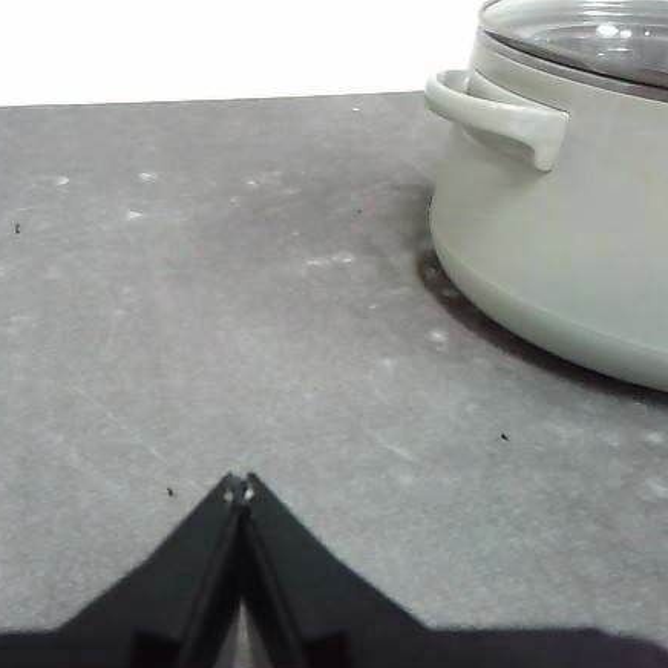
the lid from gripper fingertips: 406 mm.
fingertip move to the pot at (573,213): Right 139 mm; up 25 mm; forward 180 mm.
